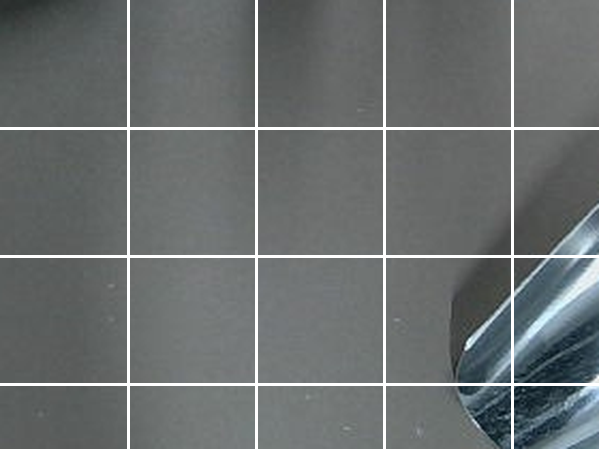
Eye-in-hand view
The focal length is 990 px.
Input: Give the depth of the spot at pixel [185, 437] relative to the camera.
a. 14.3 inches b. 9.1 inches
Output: a
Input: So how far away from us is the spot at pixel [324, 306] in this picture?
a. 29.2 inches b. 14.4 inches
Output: b
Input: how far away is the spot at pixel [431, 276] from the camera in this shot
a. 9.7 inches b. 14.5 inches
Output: b
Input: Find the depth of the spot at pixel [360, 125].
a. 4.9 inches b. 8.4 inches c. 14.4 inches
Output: c
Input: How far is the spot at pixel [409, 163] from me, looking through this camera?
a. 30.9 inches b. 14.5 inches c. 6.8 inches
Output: b
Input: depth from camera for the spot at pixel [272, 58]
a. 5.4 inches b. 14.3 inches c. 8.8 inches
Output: b
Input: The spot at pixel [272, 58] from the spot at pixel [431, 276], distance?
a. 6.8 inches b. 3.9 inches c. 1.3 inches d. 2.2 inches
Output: b
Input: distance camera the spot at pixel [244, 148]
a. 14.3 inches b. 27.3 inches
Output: a
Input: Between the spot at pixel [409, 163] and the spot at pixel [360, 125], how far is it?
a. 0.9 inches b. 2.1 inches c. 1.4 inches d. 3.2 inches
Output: a
